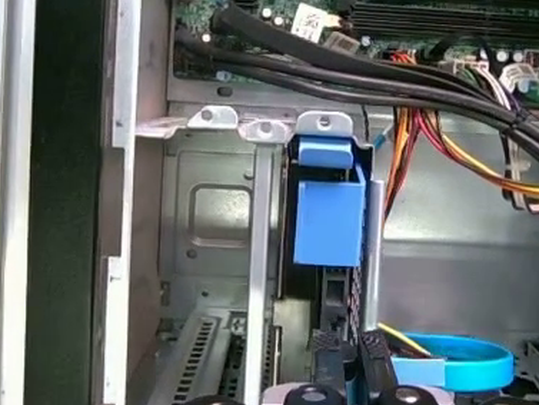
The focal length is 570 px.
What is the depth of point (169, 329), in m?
0.332
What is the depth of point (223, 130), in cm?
17.7
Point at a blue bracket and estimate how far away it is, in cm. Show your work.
Position in the image: (330, 208)
Endpoints: (328, 265), (333, 137)
Apparent size = sqrt((333 - 328)^2 + (265 - 137)^2) = 128 px
Physical size ≈ 4.0 cm
Depth = focal length * physical size / apparent size = 570 * 4.0 / 128 = 17.8 cm
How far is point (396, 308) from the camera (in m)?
0.342
